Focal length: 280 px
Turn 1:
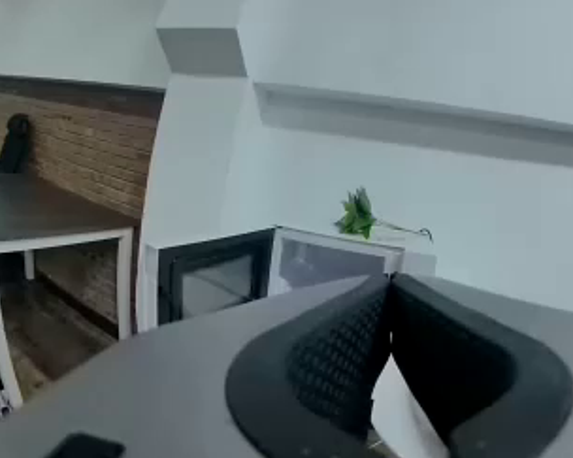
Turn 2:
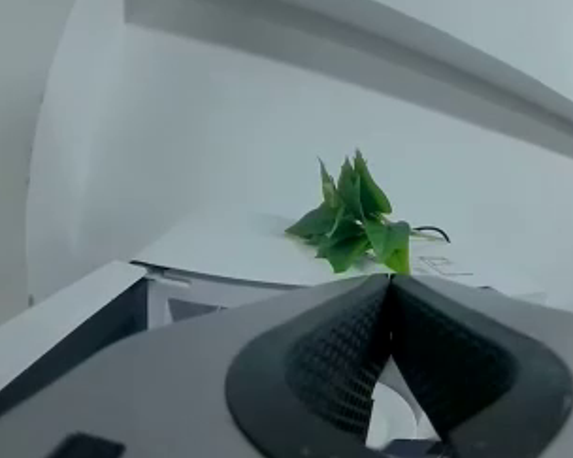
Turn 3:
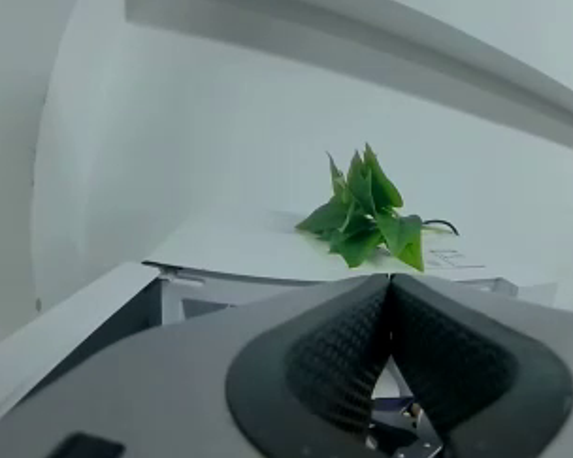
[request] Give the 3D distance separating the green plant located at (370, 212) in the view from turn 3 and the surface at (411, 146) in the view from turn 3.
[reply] Roughly 50.2 cm.
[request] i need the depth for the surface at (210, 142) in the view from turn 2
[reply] Close to 65.6 cm.
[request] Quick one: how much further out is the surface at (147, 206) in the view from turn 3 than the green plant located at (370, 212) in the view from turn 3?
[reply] Just about 36.9 cm.
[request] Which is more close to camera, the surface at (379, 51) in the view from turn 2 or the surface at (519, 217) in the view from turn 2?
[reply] the surface at (379, 51) in the view from turn 2
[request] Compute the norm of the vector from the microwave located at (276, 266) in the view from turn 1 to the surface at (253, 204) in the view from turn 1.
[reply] They're about 54.6 cm apart.
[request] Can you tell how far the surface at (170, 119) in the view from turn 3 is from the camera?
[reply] Depth: 63.0 cm.
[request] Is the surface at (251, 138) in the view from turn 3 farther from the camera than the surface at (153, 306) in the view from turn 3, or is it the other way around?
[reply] the surface at (251, 138) in the view from turn 3
